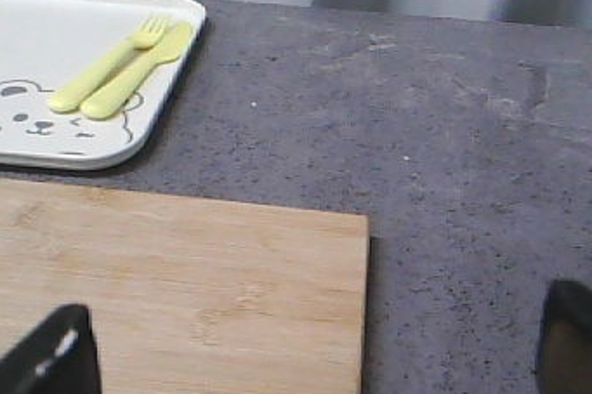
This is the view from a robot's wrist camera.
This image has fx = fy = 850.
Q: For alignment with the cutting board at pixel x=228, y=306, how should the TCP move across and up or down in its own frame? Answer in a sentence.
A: Shift 41 millimeters left and 141 millimeters down.
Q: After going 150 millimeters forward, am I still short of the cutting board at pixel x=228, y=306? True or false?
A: True.
